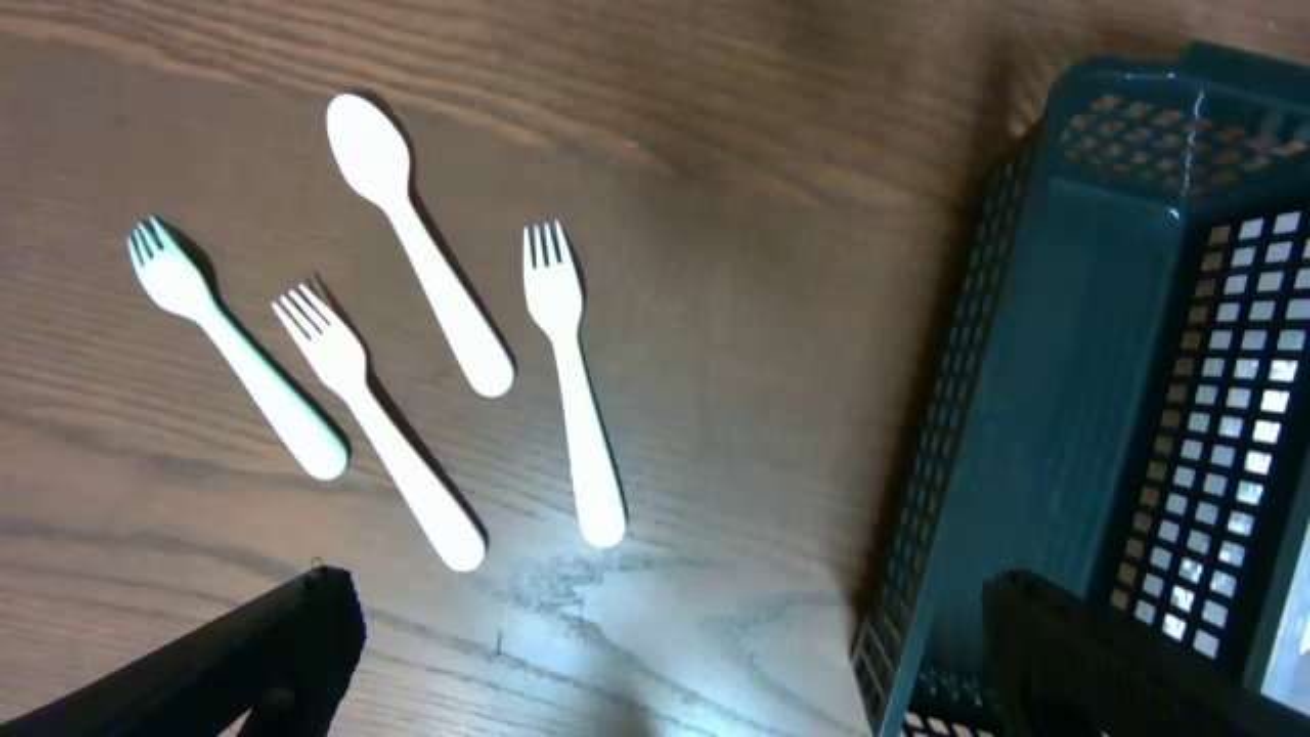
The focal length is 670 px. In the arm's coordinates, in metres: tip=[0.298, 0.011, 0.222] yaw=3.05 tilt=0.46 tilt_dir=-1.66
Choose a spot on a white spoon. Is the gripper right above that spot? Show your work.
White spoon: at (420, 246)
Going straight down, the gripper lands at: (659, 438)
Offset right in the image: about -0.117 m
Offset up in the image: about 0.093 m
Image right, in the arm's axes = (cos(yaw), sin(yaw)) = (cos(3.05), sin(3.05)) = (-0.996, 0.091)
Image up, in the arm's axes = (-sin(yaw), cos(yaw)) = (-0.091, -0.996)
Move = offset right * image right + offset up * image up = -0.117 * (-0.996, 0.091) + 0.093 * (-0.091, -0.996) = (0.108, -0.103) m
Goal = tip + move = (0.298, 0.011) + (0.108, -0.103) = (0.406, -0.092) m
Length of the move = sqrt(0.108^2 + (-0.103)^2) = 0.149 m
Lined up (within 0.02 m)? 0.149 >= 0.02, so no
